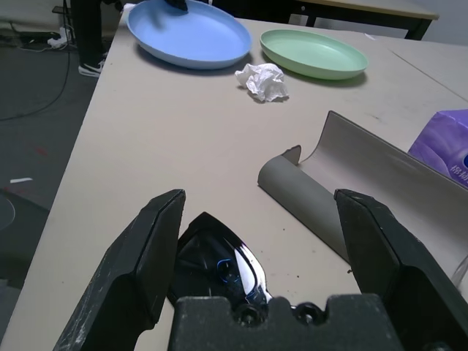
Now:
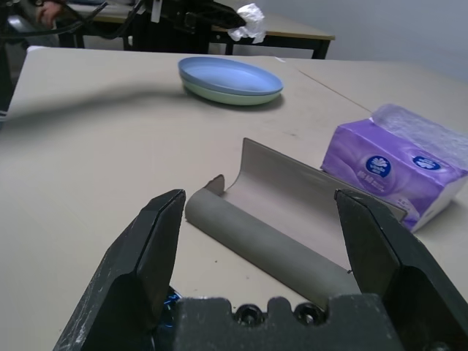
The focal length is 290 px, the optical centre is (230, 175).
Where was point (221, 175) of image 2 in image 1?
[299, 146]
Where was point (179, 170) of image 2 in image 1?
[254, 136]
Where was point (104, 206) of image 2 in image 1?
[182, 160]
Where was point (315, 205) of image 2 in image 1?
[396, 192]
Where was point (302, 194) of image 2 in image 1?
[383, 179]
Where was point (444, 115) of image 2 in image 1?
out of view
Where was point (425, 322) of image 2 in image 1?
on the gripper
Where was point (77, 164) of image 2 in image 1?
[160, 117]
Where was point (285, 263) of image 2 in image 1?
hidden
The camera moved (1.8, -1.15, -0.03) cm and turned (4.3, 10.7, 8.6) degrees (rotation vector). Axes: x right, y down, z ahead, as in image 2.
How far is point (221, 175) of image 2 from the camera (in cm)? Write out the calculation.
Same point in image 1: (299, 146)
Lens distortion: small
Without the rotation = (299, 146) rotated by (-4.3, -10.7, -8.6) degrees = (240, 163)
Disparity in x = 240 − 221 = 19 px
Pixels from centre = 240 − 230 = 10 px
Depth = (focal length × move right − pixels from centre × move ahead) ÷ disparity = (290 × 1.8 − 10 × (-0.03)) ÷ 19 = (522 − (-0.3)) ÷ 19 = 522.3 ÷ 19 = 27.5 cm
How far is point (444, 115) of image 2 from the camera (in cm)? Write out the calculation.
Same point in image 1: out of view, so can't triangulate
Depth ≈ 61.7 cm
